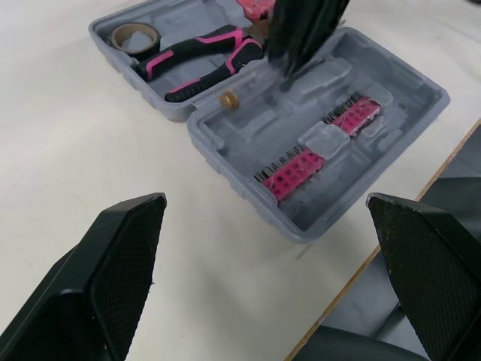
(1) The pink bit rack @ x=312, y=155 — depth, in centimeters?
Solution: Depth: 20.6 centimeters.
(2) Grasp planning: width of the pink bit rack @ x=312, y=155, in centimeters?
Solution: My estimate is 1.9 centimeters.
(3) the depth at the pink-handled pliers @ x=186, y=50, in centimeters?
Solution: Close to 24.4 centimeters.
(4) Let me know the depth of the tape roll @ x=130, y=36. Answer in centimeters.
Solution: Approximately 25.4 centimeters.
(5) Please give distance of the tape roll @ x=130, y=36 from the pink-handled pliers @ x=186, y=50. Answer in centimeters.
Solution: Approximately 5.5 centimeters.
